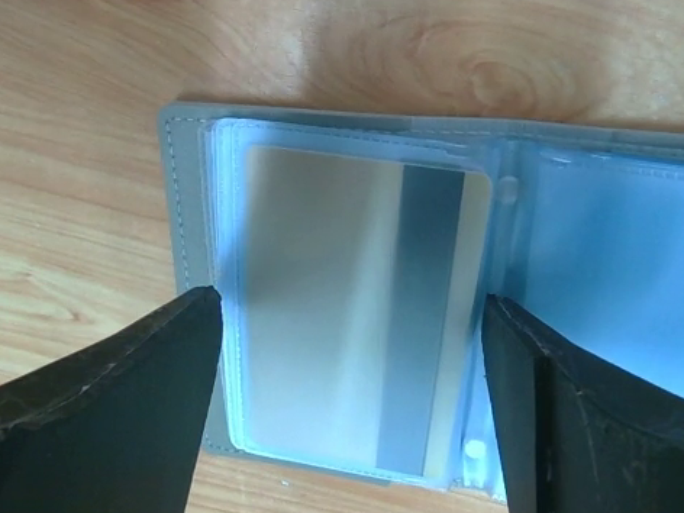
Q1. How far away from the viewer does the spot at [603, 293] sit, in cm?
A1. Close to 13.1 centimetres.

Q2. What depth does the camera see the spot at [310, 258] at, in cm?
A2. Depth: 14.6 centimetres.

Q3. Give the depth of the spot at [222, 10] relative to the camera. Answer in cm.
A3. 13.6 centimetres or so.

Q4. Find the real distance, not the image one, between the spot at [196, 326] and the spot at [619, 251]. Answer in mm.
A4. Best guess: 90 millimetres.

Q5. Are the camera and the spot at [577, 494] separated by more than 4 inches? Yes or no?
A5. No.

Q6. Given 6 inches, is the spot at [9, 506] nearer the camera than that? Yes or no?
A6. Yes.

